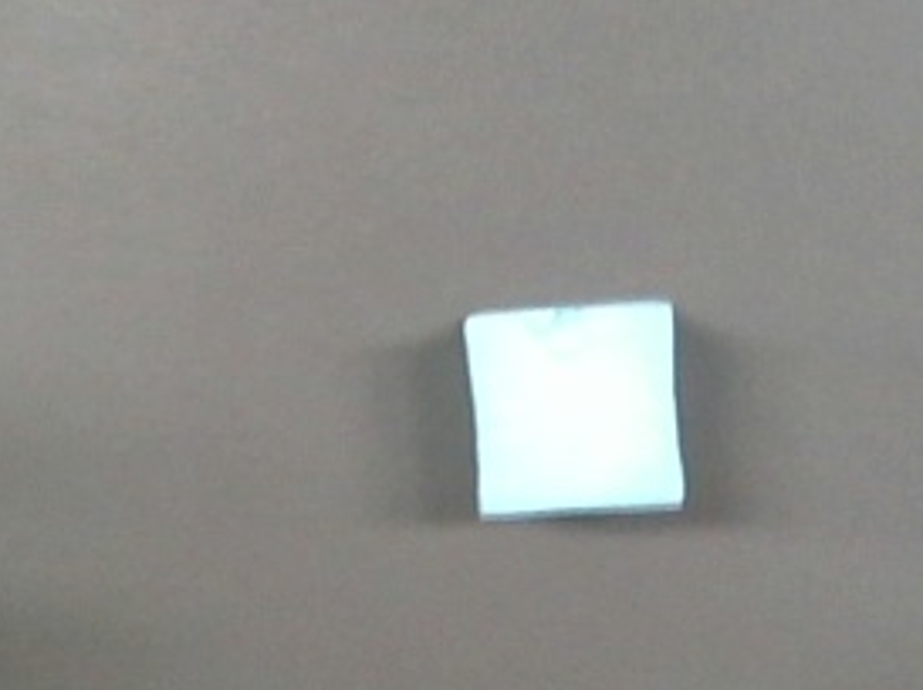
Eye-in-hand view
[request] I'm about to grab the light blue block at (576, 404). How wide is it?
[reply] 0.060 m.
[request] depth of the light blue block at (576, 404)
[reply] 0.398 m.
